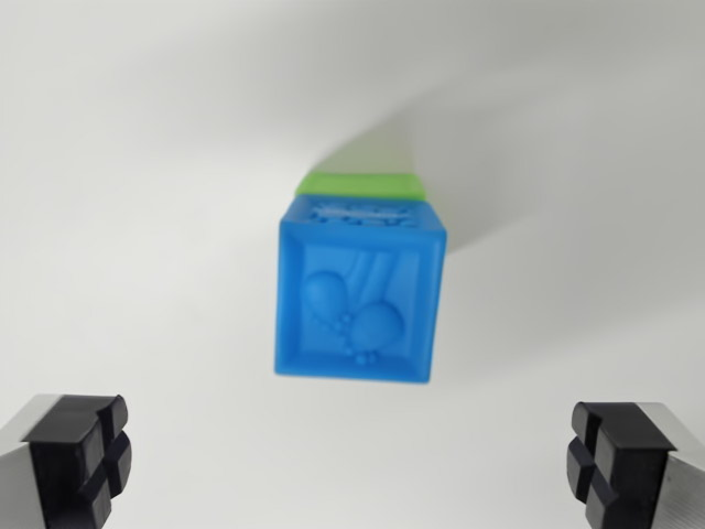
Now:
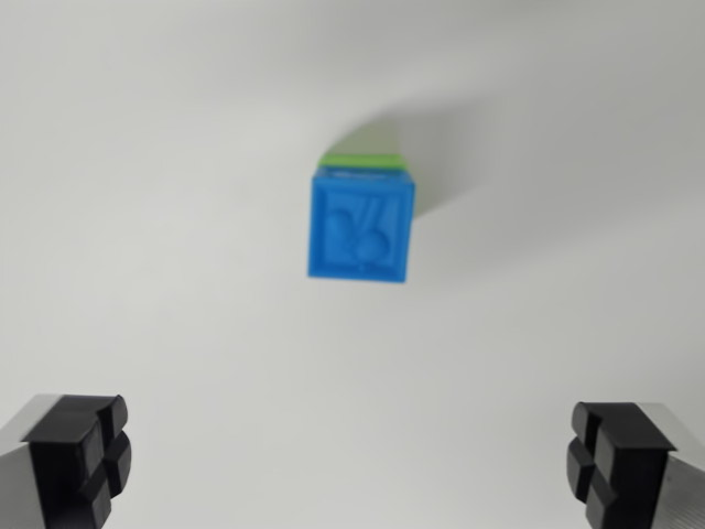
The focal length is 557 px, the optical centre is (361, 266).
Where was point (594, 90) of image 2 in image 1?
[688, 85]
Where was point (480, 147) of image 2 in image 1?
[526, 163]
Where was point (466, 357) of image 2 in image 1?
[500, 444]
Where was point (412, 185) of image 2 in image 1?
[442, 234]
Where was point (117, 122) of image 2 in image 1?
[16, 129]
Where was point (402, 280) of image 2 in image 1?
[424, 380]
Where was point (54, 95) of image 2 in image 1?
out of view
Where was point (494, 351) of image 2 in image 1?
[538, 435]
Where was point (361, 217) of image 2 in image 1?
[360, 283]
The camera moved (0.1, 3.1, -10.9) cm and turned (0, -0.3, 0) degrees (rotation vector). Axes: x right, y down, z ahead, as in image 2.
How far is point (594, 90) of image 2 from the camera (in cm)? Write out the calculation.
Match in image 1: (688, 85)
Lens distortion: small
Corrected for the turn = (688, 85) rotated by (0, 0.3, 0) degrees = (692, 84)
Parallax in x = 692 - 594 = 98 px
Pixels from centre = 692 - 361 = 331 px
Depth = (focal length * move right - pixels from centre * move ahead) / parallax = (557 * 0.1 - 331 * (-10.9)) / 98 = (55.7 - (-3607.9)) / 98 = 3663.6 / 98 = 37.4 cm
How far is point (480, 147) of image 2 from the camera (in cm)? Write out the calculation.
Match in image 1: (526, 163)
Lens distortion: small
Corrected for the turn = (526, 163) rotated by (0, 0.3, 0) degrees = (529, 163)
Parallax in x = 529 - 480 = 49 px
Pixels from centre = 529 - 361 = 168 px
Depth = (focal length * move right - pixels from centre * move ahead) / parallax = (557 * 0.1 - 168 * (-10.9)) / 49 = (55.7 - (-1831.2)) / 49 = 1886.9 / 49 = 38.5 cm
